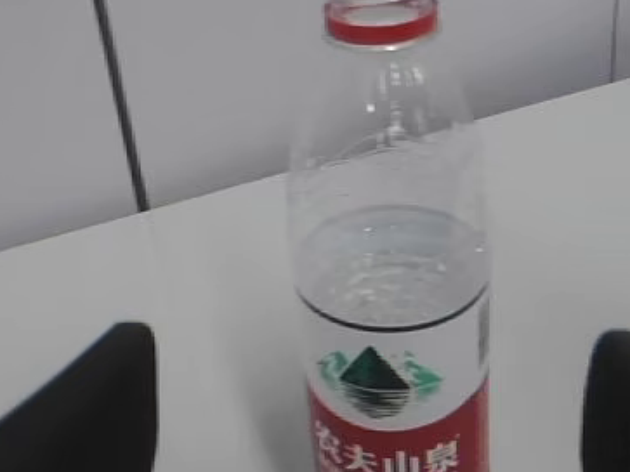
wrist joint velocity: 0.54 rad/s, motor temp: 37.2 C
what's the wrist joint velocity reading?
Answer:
0.54 rad/s
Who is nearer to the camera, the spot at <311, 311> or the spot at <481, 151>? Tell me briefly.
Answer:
The nearer one is the spot at <311, 311>.
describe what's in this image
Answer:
A clear plastic water bottle with a red and white label stands on a white surface, with dark gripper fingers at the left and right edges.
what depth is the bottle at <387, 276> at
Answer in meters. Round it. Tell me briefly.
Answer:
The bottle at <387, 276> sits about 0.23 metres away.
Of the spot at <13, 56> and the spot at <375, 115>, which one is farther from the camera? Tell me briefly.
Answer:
The spot at <13, 56>.
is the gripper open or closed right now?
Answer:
Open
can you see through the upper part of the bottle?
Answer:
Yes, it's clear
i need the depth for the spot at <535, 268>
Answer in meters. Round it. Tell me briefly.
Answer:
The camera is 0.43 metres from the spot at <535, 268>.
